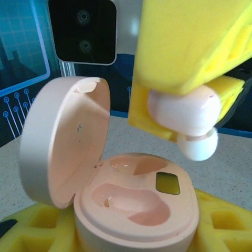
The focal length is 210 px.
| the pale pink earbud at pixel [184, 113] distance from the charging case at pixel [134, 212] | 3.2 cm |
| viewer distance to the charging case at pixel [134, 212] | 5.9 cm |
| camera-to-pale pink earbud at pixel [184, 113] distance | 5.2 cm |
| more remote of the surface at [178, 210] and the surface at [138, 10] | the surface at [138, 10] |
| larger camera distance the surface at [30, 210] or the surface at [89, 22] | the surface at [89, 22] |
